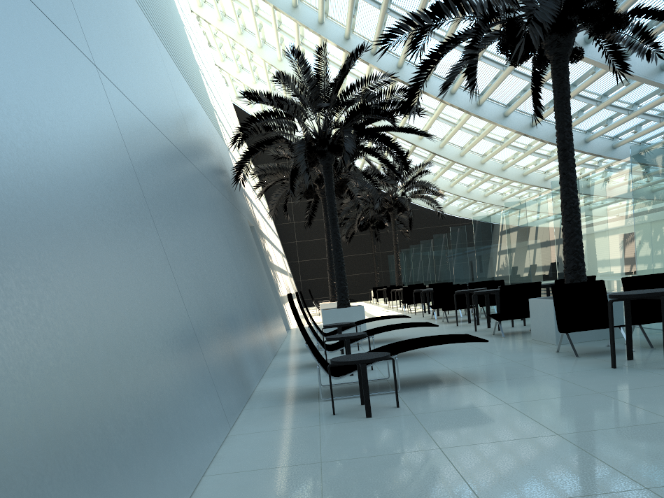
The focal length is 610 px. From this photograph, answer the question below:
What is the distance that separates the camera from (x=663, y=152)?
876 centimetres

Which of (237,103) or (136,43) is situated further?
(237,103)

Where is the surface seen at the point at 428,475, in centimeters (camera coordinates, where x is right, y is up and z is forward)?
(57, -133, 345)

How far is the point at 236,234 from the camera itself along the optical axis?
12.2m

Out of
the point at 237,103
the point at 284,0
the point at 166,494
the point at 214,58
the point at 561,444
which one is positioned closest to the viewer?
the point at 166,494

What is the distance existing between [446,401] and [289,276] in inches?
1144

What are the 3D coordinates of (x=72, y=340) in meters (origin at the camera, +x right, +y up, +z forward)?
(-1.19, -0.42, 2.78)

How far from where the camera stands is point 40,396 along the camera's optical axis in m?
2.29

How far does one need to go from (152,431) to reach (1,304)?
1324mm

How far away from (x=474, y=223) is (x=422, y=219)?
74.5 ft

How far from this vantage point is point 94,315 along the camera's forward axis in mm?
3177

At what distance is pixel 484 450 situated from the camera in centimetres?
385

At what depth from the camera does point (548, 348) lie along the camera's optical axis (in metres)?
8.30

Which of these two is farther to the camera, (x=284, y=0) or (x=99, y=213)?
(x=284, y=0)

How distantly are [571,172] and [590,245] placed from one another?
2.53m

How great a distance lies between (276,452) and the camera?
4.34m

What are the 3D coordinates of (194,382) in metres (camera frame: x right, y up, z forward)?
(-1.07, -1.03, 4.66)

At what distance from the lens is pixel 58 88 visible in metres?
4.13

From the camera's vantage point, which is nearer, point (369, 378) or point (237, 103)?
point (369, 378)

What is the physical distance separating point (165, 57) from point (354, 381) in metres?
6.90

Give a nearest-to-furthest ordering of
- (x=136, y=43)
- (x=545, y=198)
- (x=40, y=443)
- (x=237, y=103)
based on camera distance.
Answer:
(x=40, y=443) → (x=136, y=43) → (x=545, y=198) → (x=237, y=103)

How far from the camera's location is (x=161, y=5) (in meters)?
13.9

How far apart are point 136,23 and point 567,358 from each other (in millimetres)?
7240
